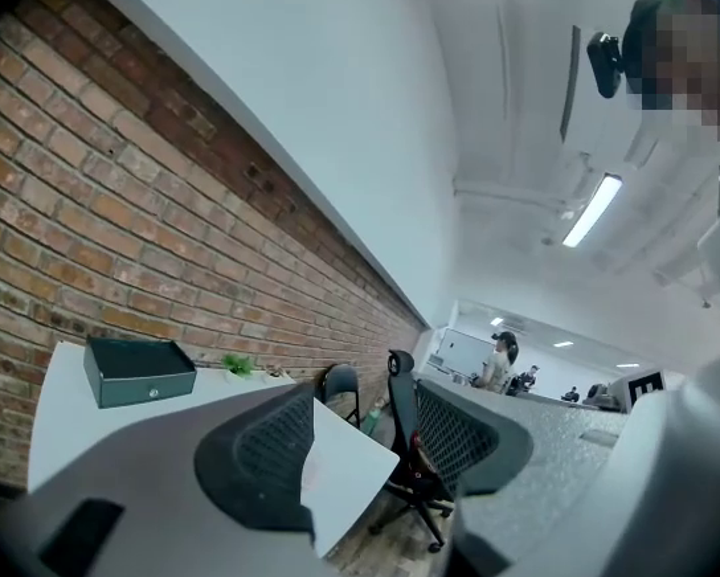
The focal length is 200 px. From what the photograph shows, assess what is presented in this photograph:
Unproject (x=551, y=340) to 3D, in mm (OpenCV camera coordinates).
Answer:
(4267, 1227, 3362)

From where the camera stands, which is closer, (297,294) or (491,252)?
(297,294)

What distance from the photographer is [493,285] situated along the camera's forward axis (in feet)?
9.837

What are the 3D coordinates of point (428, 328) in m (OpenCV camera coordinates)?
(1.113, 0.670, 3.149)

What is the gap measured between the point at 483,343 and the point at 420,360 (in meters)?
1.886

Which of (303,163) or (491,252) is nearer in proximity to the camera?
(303,163)

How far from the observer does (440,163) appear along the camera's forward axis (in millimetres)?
1417

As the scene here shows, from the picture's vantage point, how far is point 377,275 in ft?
4.553

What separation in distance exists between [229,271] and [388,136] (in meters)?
0.862

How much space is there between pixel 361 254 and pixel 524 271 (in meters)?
3.235

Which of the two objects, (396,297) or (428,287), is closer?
(396,297)

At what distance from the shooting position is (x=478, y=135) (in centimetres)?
154.1

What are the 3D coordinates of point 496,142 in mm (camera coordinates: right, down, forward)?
(1395, -1496, 1500)

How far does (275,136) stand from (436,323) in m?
3.276

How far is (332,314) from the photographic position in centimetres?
109.1

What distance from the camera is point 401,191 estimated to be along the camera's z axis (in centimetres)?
102.2

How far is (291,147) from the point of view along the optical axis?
460 millimetres

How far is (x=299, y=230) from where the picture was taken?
2.468 ft

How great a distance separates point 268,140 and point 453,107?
1959 mm

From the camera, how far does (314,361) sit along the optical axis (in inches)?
42.16

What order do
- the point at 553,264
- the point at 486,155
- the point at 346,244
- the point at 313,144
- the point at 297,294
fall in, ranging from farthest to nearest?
the point at 553,264 > the point at 486,155 > the point at 346,244 > the point at 297,294 > the point at 313,144

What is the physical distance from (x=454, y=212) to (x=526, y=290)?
1.921m

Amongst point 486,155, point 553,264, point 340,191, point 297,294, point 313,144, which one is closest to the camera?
point 313,144
